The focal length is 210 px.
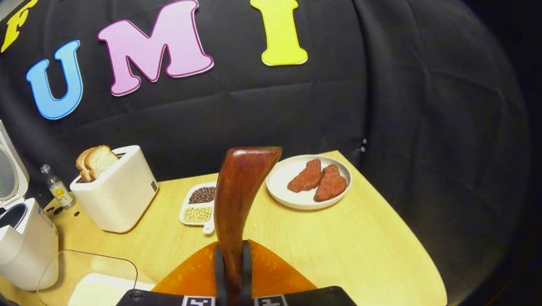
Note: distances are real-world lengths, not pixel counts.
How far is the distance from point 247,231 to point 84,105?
0.726 metres

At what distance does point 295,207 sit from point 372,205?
0.167 meters

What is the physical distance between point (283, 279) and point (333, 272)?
234mm

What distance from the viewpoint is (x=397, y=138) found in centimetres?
67.2

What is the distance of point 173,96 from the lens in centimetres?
55.8

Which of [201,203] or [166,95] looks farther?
[166,95]

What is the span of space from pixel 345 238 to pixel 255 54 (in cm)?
59.8

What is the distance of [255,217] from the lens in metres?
0.397

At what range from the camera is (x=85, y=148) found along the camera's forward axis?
1.754ft

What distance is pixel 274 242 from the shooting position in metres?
0.331

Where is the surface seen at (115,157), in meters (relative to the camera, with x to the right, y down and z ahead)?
(-0.381, 0.014, 0.389)

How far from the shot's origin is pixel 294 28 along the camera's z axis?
0.545 m

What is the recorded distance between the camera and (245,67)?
0.573m

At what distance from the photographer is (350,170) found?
49.7 centimetres

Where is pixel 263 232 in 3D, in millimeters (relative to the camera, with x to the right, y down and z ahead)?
(-9, 170, 356)

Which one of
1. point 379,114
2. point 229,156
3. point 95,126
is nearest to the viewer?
point 229,156

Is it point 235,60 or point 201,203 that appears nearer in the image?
point 201,203

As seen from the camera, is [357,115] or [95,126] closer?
[95,126]

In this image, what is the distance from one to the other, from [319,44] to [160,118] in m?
0.614

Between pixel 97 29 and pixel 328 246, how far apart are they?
94.9cm

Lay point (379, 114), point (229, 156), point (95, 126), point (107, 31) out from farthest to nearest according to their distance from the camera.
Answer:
point (379, 114) → point (95, 126) → point (107, 31) → point (229, 156)

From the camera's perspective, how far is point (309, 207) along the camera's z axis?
383 millimetres

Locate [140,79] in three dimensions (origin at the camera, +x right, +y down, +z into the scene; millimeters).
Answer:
(-403, -274, 502)
